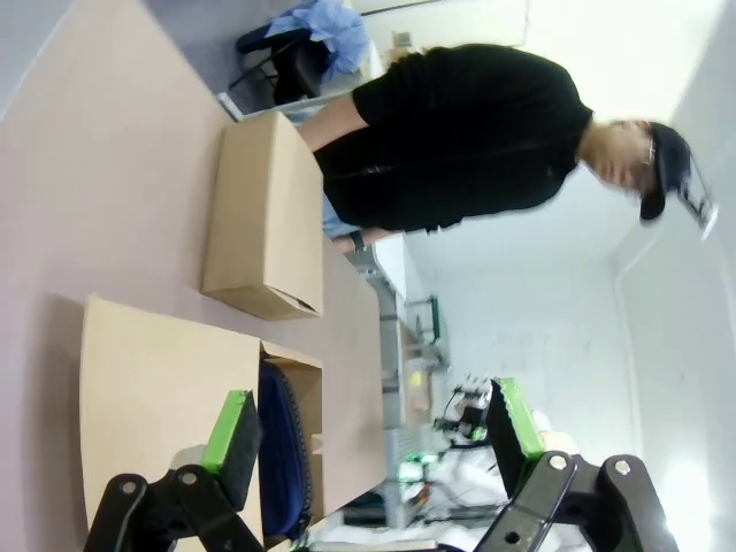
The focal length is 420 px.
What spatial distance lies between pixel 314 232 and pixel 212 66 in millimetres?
1602

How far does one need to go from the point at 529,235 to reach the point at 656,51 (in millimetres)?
1849

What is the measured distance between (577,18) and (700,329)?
2.113 meters

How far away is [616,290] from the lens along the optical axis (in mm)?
3339

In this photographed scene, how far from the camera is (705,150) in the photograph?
6.461ft

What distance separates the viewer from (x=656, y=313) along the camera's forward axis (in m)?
2.721

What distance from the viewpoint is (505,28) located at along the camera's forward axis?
7.328ft

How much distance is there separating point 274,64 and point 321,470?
229.4 centimetres

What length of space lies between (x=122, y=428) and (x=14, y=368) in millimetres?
95

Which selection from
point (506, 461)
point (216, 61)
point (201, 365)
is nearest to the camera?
point (506, 461)

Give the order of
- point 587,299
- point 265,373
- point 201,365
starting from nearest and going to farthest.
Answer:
point 201,365 < point 265,373 < point 587,299

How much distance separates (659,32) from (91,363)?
2964 millimetres

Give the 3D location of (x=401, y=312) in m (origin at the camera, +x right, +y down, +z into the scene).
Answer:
(0.180, 0.159, 2.196)

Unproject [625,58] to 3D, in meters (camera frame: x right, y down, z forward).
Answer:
(1.642, -1.430, 2.024)

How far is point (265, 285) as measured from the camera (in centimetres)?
44.6

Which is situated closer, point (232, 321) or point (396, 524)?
point (232, 321)

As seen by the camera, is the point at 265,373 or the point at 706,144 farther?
the point at 706,144

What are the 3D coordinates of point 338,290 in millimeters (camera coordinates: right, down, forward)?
(-67, 19, 954)

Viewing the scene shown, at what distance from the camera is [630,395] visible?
2937mm

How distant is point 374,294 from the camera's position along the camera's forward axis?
1262 mm

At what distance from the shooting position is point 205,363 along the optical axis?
35.1cm

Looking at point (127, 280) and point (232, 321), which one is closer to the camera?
point (127, 280)

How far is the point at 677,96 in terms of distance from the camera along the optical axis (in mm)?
2136
